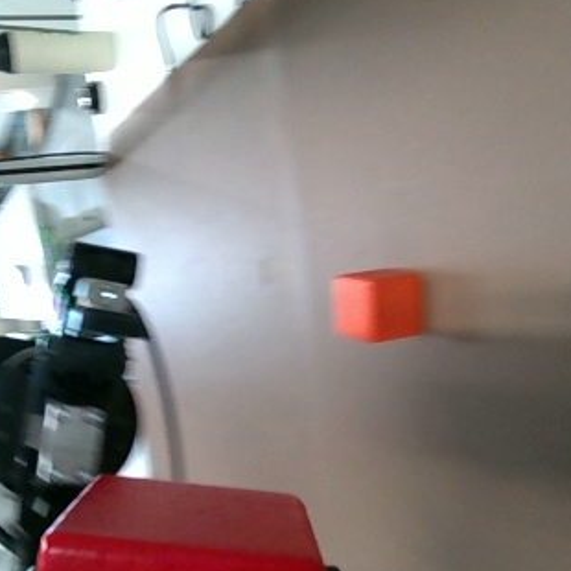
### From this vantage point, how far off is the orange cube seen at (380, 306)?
53.9 cm from the camera.

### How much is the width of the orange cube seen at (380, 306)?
Something like 7.2 cm.

